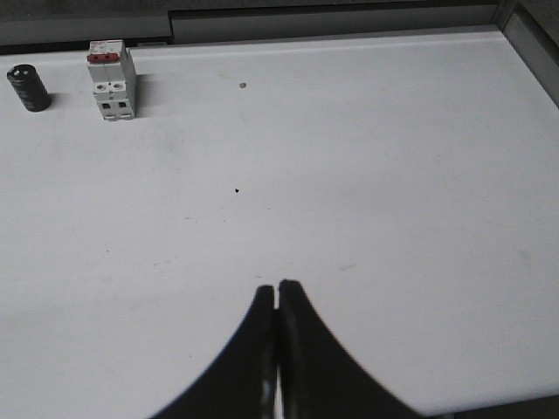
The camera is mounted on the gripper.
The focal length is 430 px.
### Next: point (123,27) or point (460,234), which is closer to the camera?
point (460,234)

### Find out if point (524,31) is farther than 300 mm from the camera
yes

### nearer the camera? point (464,106) or point (189,350)
point (189,350)

### From the camera, how far is point (359,194), in mm?
455 mm

### Find out if point (336,188) is farther than 300 mm from the camera
yes

